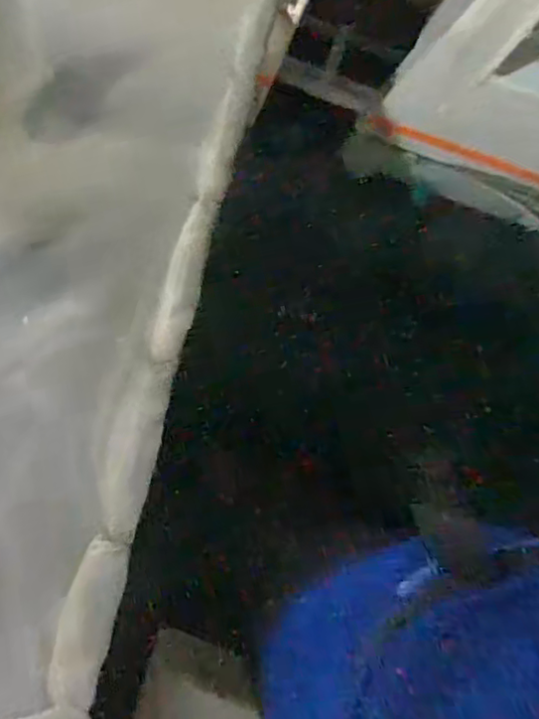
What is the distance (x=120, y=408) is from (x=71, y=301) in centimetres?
12.3

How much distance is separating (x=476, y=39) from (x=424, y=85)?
0.146 metres

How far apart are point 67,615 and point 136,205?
15.09 inches

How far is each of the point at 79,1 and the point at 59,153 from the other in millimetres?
201

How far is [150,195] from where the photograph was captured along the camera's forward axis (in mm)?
618

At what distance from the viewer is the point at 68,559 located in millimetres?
526

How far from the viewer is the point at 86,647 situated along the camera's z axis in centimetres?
51.3

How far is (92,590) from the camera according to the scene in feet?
1.711

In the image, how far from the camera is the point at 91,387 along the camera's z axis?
555 mm

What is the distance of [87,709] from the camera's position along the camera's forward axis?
507 millimetres

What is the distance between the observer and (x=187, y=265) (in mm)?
574

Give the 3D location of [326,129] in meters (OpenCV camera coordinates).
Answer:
(0.058, -0.259, 0.664)

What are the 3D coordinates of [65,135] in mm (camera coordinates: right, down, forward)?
(-225, -248, 600)

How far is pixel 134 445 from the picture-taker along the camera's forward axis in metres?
0.540

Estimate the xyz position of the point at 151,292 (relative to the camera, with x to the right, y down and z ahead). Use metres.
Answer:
(-0.122, -0.070, 0.589)

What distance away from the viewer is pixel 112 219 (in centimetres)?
60.0
